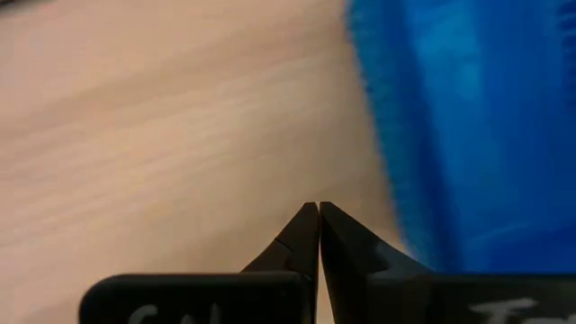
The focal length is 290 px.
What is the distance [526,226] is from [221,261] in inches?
6.62

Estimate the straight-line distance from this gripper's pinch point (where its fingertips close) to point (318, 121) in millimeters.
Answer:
59

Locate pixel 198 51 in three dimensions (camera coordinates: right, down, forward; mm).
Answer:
(-46, -57, 145)

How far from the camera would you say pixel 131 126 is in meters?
0.14

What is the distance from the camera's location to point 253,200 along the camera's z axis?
0.497ft

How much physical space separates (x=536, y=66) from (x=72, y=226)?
10.19 inches

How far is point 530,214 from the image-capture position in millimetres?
160

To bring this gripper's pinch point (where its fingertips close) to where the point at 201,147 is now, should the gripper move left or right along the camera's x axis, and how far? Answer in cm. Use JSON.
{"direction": "left", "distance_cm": 5.6}

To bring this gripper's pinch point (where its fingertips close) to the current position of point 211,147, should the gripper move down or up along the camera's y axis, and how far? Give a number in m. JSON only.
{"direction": "up", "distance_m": 0.028}

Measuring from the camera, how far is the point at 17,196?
14.4 centimetres

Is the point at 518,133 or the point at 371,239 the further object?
the point at 518,133

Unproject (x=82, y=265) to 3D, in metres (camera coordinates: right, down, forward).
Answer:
(-0.107, 0.052, 0.148)

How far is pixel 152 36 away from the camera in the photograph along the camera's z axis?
14.3cm

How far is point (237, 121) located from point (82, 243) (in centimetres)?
10.1

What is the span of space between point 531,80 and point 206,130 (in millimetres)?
176

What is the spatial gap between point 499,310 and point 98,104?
0.554 ft

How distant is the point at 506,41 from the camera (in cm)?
15.4

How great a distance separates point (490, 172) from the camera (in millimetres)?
157

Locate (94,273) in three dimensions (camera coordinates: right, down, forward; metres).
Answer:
(-0.102, 0.056, 0.149)

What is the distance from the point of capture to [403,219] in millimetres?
156

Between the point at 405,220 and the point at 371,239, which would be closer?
the point at 371,239

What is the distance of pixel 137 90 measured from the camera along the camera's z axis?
0.14 metres

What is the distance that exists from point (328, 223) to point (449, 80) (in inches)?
4.53

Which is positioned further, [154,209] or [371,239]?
[154,209]

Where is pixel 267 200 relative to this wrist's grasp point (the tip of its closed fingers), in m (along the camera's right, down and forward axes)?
(-0.022, -0.001, 0.042)
